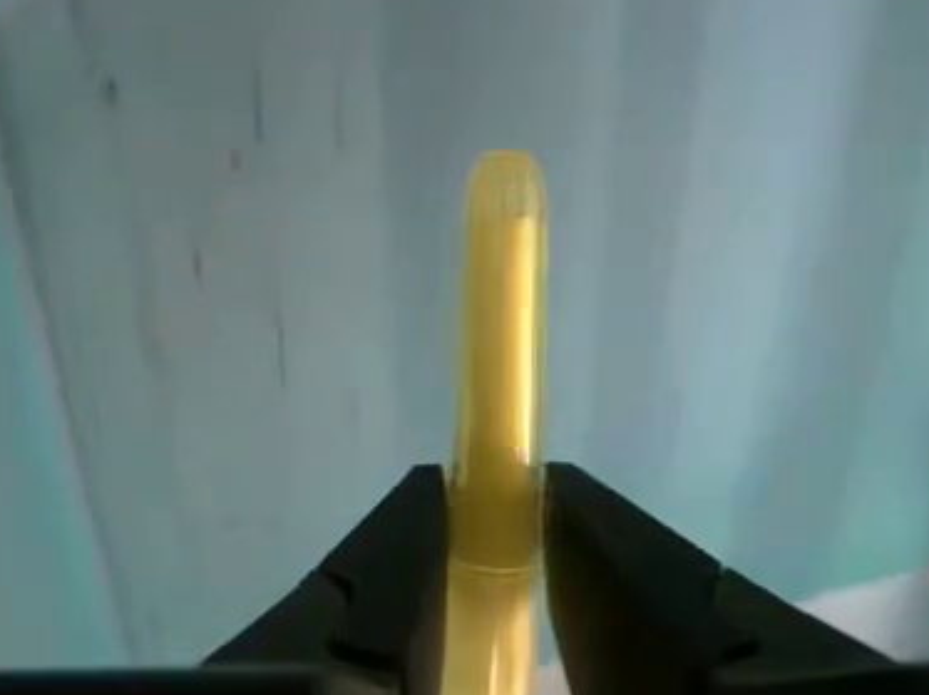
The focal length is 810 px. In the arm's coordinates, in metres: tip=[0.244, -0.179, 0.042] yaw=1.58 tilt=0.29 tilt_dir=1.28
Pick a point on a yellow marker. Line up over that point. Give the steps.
Yellow marker: at (500, 306)
Spot straight below the gripper: (406, 340)
Gap right in the picture ≈ -0.004 m
Gap up in the picture ≈ 0.029 m
Picture right, in the arm's axes = (cos(yaw), sin(yaw)) = (cos(1.58), sin(1.58)) = (-0.009, 1.000)
Picture up, in the arm's axes = (-sin(yaw), cos(yaw)) = (-1.000, -0.009)
Move = gap right × picture right + gap up × picture up = -0.004 × (-0.009, 1.000) + 0.029 × (-1.000, -0.009) = (-0.029, -0.004) m
New position = tip + move = (0.244, -0.179) + (-0.029, -0.004) = (0.215, -0.183) m
Distance to move = √((-0.029)² + (-0.004)²) = 0.029 m
Lined up before the move (within 0.02 m)? 0.029 ≥ 0.02, so no
